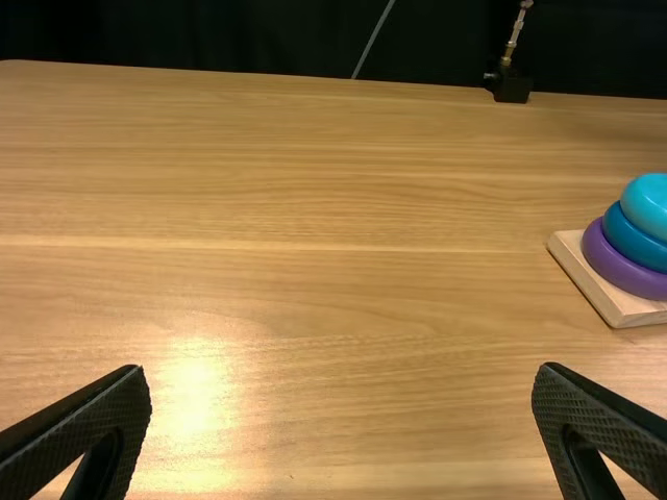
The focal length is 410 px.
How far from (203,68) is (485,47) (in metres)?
0.403

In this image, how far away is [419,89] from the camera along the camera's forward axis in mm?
570

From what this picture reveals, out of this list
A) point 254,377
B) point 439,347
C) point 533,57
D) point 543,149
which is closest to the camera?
point 254,377

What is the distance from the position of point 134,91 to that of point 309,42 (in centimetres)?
23.8

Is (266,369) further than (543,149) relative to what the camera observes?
No

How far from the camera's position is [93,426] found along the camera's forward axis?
65 mm

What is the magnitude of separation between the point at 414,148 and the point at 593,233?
0.676 feet

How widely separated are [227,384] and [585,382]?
19.2 centimetres

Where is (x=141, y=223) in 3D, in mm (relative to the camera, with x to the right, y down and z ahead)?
(-154, -19, 319)

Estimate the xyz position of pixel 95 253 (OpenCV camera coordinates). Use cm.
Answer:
(-17.4, 0.4, 29.1)

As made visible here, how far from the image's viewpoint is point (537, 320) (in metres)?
0.277

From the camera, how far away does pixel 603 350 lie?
261 mm

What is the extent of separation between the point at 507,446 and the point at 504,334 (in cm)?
7.5

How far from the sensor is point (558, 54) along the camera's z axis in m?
0.589

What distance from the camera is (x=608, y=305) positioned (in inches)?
10.70

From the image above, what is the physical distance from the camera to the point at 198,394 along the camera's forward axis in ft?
0.720

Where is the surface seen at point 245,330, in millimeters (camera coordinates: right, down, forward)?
(-57, 51, 252)

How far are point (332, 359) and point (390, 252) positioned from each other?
0.107 meters

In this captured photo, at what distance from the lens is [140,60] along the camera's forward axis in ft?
1.860

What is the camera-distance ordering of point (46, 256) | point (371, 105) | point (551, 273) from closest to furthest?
point (46, 256) < point (551, 273) < point (371, 105)

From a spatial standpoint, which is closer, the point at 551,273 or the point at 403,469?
the point at 403,469

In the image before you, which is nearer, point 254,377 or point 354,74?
point 254,377

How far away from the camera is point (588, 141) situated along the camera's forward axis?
0.491 m
